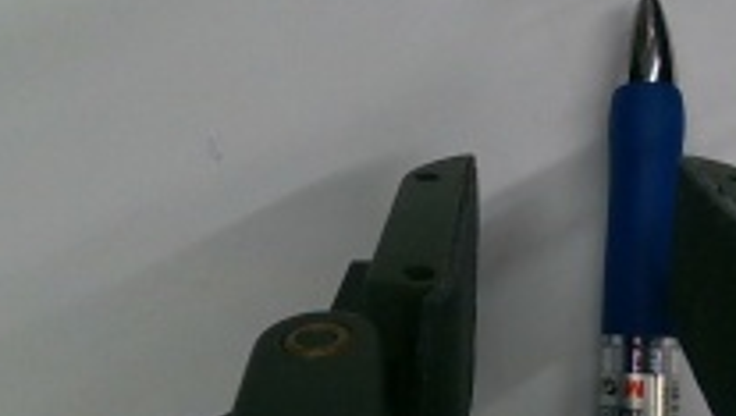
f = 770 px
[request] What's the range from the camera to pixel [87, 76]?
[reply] About 12.4 cm
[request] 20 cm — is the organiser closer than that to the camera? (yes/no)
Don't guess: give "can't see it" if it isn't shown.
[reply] can't see it
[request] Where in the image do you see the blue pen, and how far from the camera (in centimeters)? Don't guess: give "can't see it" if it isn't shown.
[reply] [641, 268], 10.7 cm
